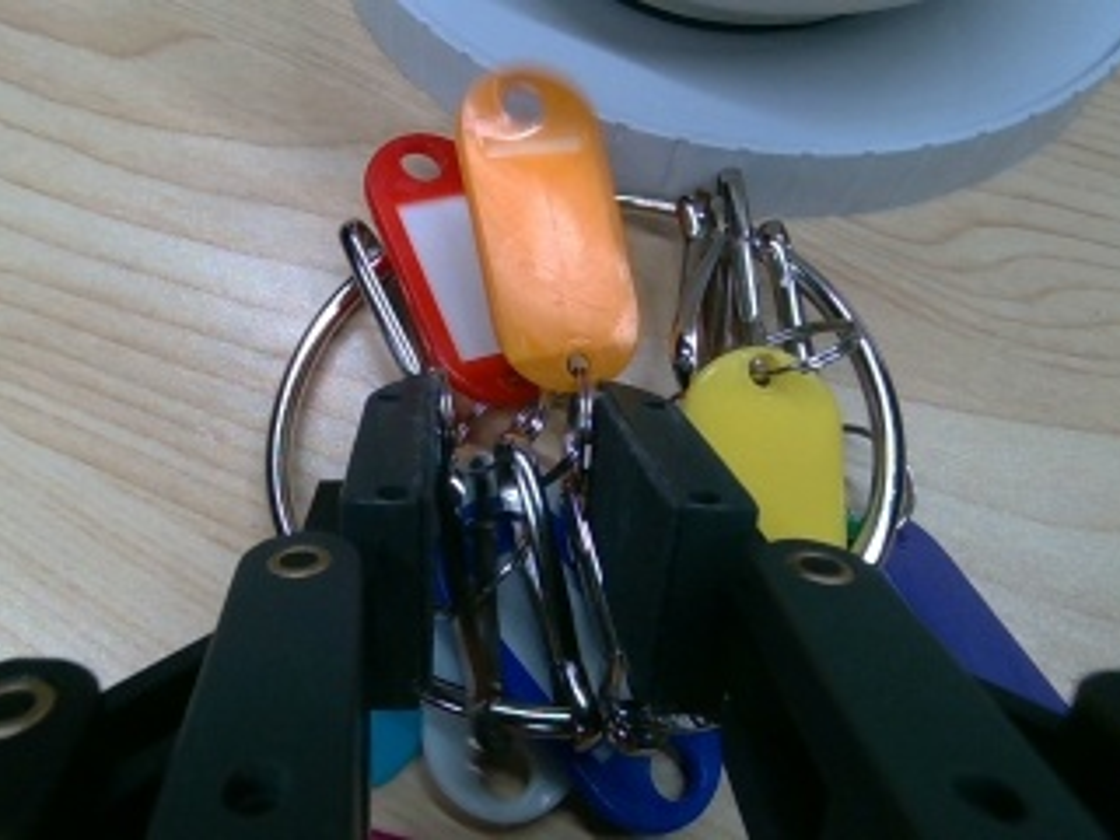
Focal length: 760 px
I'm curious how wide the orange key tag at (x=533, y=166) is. 0.7 inches.
